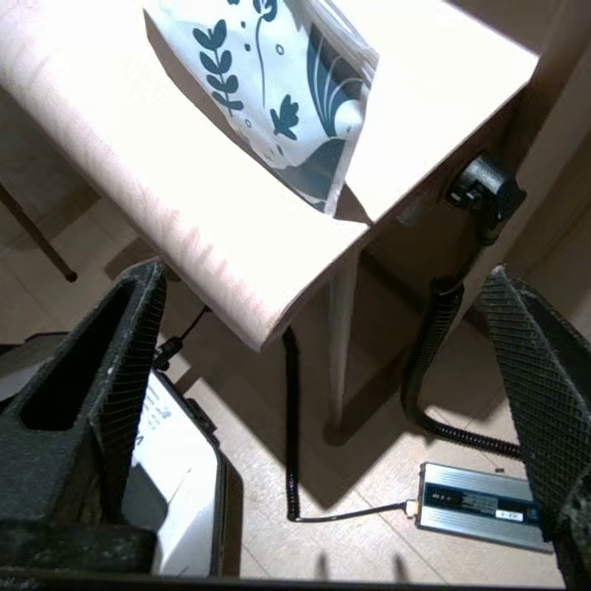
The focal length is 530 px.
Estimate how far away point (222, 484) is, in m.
0.749
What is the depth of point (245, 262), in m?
0.258
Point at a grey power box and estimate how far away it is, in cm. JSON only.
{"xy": [476, 505], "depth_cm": 90.7}
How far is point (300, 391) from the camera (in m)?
1.002
